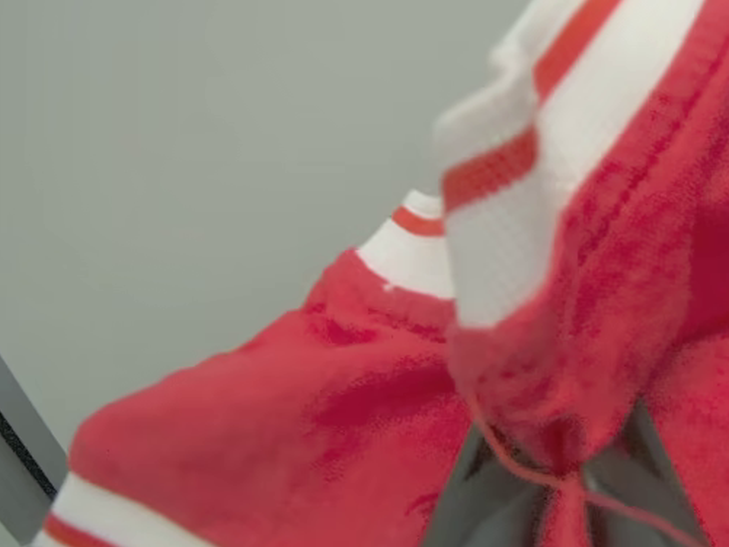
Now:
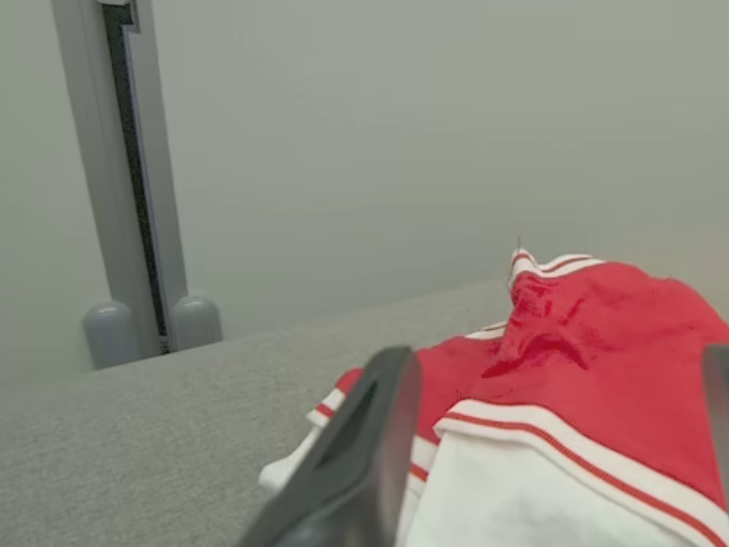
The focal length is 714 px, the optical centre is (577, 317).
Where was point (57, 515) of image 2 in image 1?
out of view
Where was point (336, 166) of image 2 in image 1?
[215, 313]
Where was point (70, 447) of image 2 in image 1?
out of view
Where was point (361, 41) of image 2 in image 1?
[193, 175]
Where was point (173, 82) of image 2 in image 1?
out of view
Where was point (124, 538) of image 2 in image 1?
out of view
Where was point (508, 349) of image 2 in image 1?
moved
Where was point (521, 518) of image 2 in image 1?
out of view
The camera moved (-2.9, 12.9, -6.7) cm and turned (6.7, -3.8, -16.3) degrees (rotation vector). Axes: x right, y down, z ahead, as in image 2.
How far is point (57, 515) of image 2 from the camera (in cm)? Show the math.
Same point in image 1: out of view, so can't triangulate
Estimated depth ~ 25.9 cm
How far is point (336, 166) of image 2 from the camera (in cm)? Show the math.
Same point in image 1: (215, 313)
Lens distortion: small
Corrected for the turn = (215, 313) rotated by (-6.7, 3.8, 16.3) degrees = (276, 303)
Disparity in y = 303 - 166 = 137 px
Pixels from centre = 303 - 317 = -14 px
Depth = (focal length * move down - pixels from centre * move ahead) / disparity = (714 * 12.9 - (-14) * (-6.7)) / 137 = (9210.6 - 93.8) / 137 = 9116.8 / 137 = 66.5 cm
